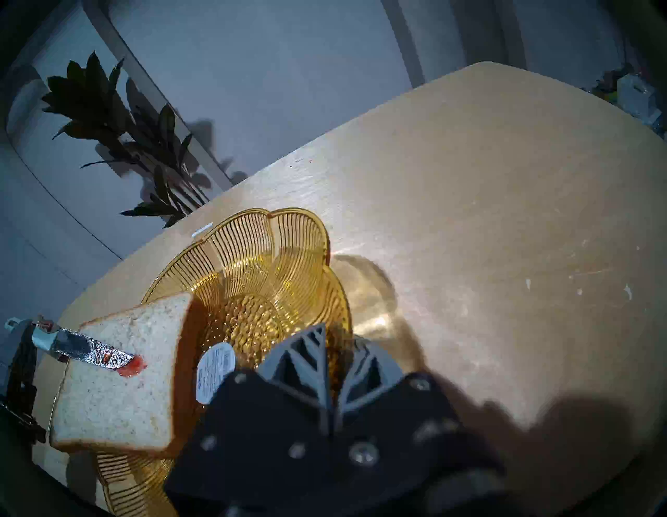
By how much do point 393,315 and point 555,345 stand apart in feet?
0.281

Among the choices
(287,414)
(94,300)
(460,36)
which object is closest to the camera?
(287,414)

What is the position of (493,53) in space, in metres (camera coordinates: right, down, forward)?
(1.064, -1.335, 1.334)

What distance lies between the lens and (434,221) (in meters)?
0.186

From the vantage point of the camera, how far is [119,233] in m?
1.863

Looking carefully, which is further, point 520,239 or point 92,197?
point 92,197

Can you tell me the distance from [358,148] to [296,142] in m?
1.477

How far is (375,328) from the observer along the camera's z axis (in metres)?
0.154

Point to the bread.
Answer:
(119,400)

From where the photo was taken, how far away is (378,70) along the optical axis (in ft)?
4.099

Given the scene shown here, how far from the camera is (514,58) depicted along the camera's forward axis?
1291mm

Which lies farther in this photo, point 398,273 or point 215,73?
point 215,73

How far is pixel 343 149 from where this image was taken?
33.7 cm

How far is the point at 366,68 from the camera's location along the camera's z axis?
1.239 m

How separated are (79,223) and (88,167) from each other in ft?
1.864

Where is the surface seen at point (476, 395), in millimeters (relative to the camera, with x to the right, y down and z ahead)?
(68, 63, 108)

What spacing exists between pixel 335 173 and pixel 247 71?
1.490 m

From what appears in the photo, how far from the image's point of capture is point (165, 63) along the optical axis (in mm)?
1205
